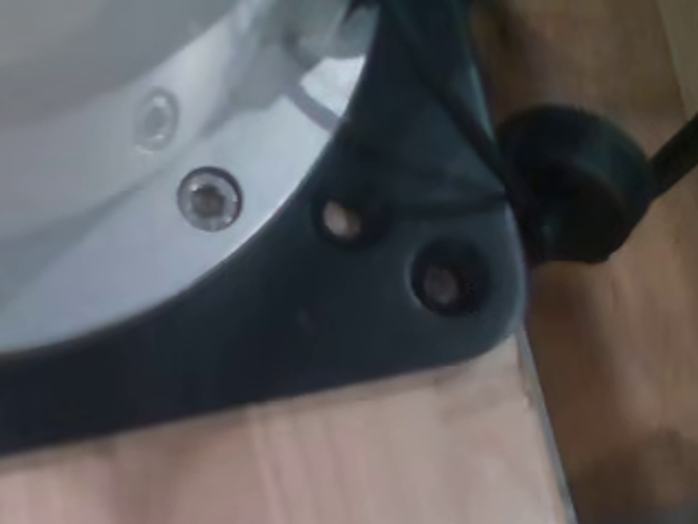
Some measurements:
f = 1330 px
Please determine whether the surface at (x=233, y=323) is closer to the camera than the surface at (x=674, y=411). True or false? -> True.
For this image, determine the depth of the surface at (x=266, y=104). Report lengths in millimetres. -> Roughly 134 millimeters.
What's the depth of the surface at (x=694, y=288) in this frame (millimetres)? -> Roughly 1027 millimeters.
